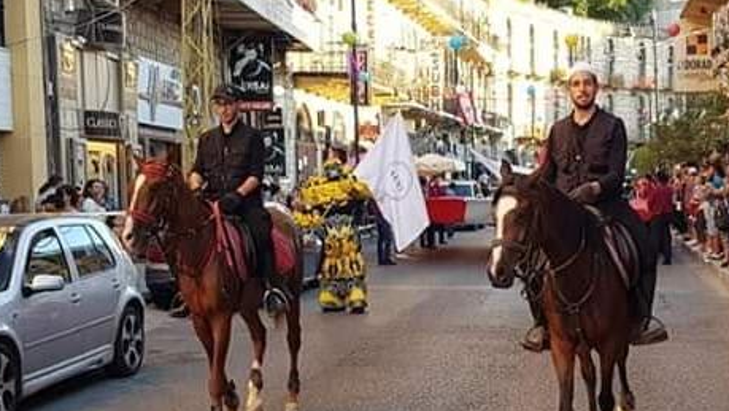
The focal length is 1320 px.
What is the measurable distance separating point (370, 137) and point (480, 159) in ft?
98.5

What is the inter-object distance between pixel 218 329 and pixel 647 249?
2952mm

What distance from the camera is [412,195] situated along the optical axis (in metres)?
20.3

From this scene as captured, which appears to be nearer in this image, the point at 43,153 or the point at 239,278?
the point at 239,278

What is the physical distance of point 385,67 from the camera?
58.0 m

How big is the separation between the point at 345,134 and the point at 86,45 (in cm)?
2889

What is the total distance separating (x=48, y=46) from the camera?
26215mm

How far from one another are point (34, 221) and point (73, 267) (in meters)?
0.55

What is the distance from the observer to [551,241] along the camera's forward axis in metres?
7.27

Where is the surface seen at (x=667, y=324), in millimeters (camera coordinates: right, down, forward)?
(3757, 1474, 16162)

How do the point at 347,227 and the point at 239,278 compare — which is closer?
the point at 239,278

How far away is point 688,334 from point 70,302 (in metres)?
7.35

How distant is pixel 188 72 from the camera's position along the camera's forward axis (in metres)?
24.2

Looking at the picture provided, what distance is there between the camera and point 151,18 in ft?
111

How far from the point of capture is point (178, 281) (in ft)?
30.3

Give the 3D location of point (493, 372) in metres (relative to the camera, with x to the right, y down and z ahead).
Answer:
(1.19, 1.54, 12.12)

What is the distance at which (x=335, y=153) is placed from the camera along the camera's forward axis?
19933 mm

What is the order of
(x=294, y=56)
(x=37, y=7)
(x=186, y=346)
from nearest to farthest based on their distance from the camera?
(x=186, y=346) < (x=37, y=7) < (x=294, y=56)

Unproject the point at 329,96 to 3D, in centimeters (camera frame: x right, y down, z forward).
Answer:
(-138, -438, 5346)

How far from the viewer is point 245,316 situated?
989 cm

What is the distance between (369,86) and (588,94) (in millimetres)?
43072

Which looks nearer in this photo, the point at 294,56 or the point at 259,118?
the point at 259,118

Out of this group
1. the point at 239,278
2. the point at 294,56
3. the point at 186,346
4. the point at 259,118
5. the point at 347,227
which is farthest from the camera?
the point at 294,56
